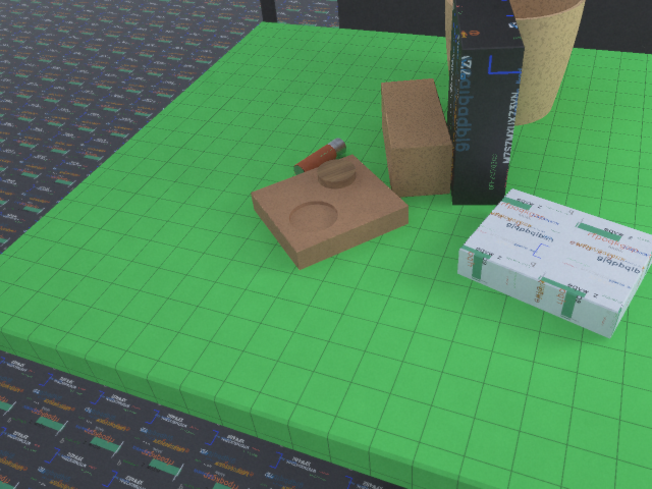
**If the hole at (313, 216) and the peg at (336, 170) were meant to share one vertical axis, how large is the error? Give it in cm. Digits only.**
4.9

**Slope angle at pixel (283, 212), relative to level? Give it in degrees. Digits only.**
1

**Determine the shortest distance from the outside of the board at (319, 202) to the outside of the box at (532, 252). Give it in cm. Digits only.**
5.6

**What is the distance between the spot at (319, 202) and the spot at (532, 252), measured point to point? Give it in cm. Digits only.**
15.6

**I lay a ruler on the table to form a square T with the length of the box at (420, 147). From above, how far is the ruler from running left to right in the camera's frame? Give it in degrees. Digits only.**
4

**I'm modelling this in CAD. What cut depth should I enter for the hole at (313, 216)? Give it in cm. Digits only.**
0.3

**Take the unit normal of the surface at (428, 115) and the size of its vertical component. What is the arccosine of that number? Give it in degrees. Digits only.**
0

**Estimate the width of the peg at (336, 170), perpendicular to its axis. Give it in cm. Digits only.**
3.0

